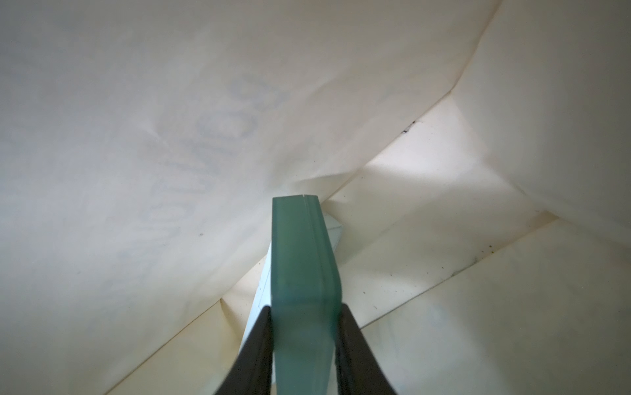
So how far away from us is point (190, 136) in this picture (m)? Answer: 0.080 m
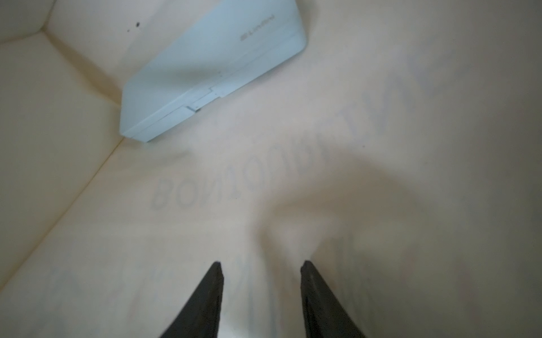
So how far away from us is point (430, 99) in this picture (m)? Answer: 0.094 m
